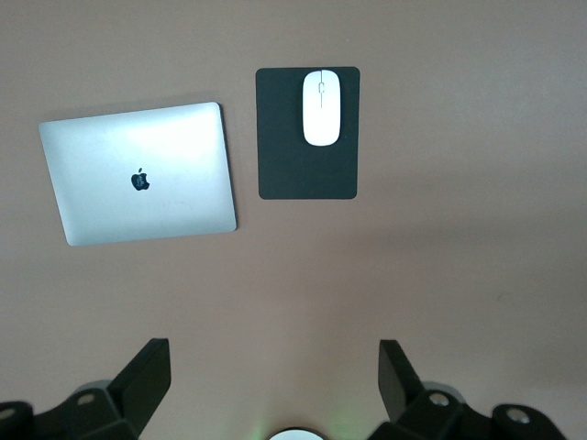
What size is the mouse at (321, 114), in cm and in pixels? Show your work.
Actual size ≈ 11.4 cm
Edge pixels: (321, 70), (321, 146)
Size in pixels = 146 - 70 = 76 px
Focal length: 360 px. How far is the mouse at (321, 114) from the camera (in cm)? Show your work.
Depth = focal length * actual size / size in pixels = 360 * 11.4 / 76 = 54.0 cm
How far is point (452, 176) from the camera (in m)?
0.587
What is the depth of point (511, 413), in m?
0.097
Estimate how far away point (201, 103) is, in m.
0.567
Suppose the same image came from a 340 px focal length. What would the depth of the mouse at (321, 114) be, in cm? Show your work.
Depth = focal length * actual size / size in pixels = 340 * 11.4 / 76 = 51.0 cm
